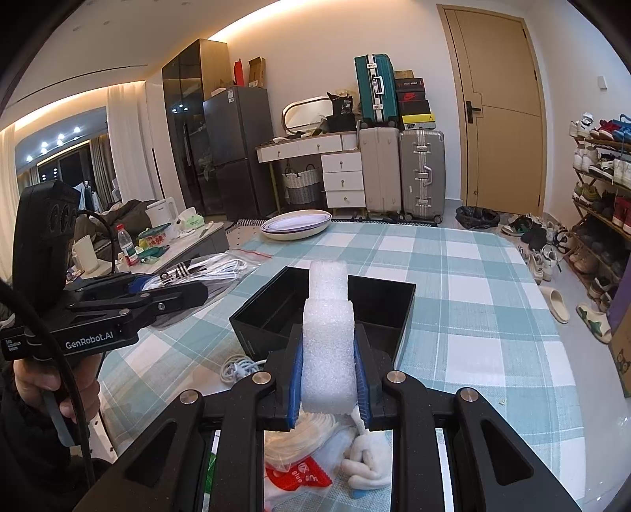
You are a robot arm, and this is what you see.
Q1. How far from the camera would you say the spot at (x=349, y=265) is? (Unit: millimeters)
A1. Relative to the camera, the spot at (x=349, y=265) sits at a depth of 468 mm.

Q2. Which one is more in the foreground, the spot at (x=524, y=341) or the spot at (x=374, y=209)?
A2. Comparing how far the spot at (x=524, y=341) and the spot at (x=374, y=209) are from the camera, the nearer is the spot at (x=524, y=341).

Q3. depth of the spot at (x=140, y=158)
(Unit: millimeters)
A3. Measured from the camera, the spot at (x=140, y=158) is 2471 mm away.

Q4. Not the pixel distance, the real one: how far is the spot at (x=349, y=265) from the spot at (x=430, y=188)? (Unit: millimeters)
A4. The vector from the spot at (x=349, y=265) to the spot at (x=430, y=188) has a length of 1508 mm.

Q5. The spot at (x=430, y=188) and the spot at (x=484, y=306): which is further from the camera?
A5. Seen from the camera, of the spot at (x=430, y=188) and the spot at (x=484, y=306) the further one is the spot at (x=430, y=188).

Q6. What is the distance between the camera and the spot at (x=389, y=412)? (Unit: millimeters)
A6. The z-distance from the camera to the spot at (x=389, y=412) is 68 mm.

